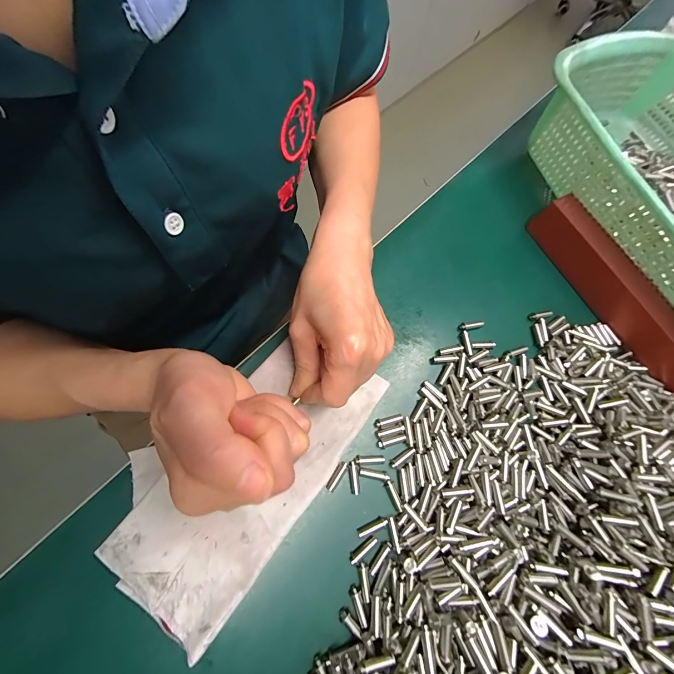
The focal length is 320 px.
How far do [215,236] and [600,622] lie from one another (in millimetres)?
309

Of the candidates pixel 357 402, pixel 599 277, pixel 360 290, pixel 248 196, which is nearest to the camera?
pixel 248 196

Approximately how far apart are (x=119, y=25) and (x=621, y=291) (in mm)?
358

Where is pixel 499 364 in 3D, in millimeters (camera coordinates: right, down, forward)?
(132, 22, 257)

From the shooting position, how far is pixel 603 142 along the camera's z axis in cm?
25.3

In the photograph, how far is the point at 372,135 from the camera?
0.938 feet

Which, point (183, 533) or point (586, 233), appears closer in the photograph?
point (183, 533)

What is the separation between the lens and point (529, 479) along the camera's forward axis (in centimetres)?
22.8

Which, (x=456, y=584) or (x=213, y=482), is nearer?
(x=213, y=482)

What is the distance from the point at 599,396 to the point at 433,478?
0.15 meters

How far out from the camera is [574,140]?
277 mm

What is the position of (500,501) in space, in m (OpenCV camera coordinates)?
(0.110, 0.110, 0.212)

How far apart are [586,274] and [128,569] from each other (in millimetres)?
410

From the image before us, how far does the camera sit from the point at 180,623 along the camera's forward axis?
0.587 feet

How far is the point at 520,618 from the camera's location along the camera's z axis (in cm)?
18.2

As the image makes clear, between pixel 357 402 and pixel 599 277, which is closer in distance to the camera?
pixel 357 402

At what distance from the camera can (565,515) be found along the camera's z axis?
21.8 cm

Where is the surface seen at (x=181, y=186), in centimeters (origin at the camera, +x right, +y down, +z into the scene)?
(-7.3, -7.1, 14.9)

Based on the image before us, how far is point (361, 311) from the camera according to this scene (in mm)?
195

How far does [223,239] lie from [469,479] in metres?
0.23

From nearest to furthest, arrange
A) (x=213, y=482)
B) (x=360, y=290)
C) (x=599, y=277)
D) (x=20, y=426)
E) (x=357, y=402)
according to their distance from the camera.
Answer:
(x=213, y=482) → (x=360, y=290) → (x=357, y=402) → (x=599, y=277) → (x=20, y=426)

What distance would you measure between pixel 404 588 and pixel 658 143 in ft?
1.76

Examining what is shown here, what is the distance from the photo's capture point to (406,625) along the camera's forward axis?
188 millimetres
